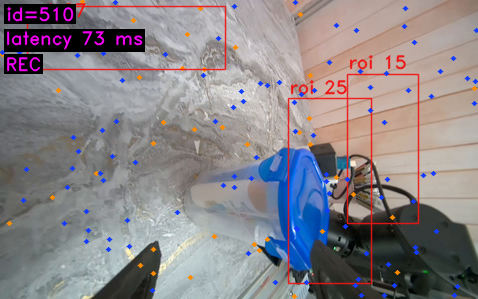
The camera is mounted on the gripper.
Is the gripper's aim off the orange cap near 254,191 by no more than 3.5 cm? Yes
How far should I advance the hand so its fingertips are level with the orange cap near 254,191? 5.0 cm
